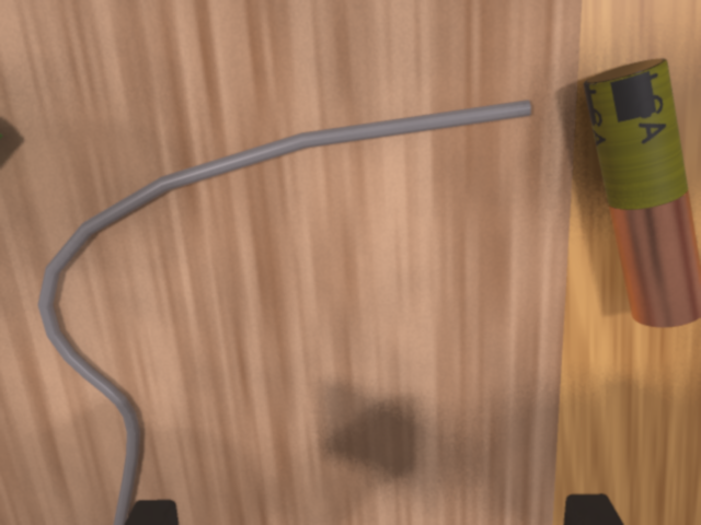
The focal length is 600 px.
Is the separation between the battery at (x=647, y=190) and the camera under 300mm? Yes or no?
yes
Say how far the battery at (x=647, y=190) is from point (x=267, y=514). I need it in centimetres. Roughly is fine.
~15cm
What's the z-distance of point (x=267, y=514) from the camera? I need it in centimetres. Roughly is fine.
~20cm
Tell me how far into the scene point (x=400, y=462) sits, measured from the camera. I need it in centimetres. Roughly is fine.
~19cm
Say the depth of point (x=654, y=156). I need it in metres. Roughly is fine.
~0.14m
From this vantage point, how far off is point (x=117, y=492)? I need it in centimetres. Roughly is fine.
~20cm
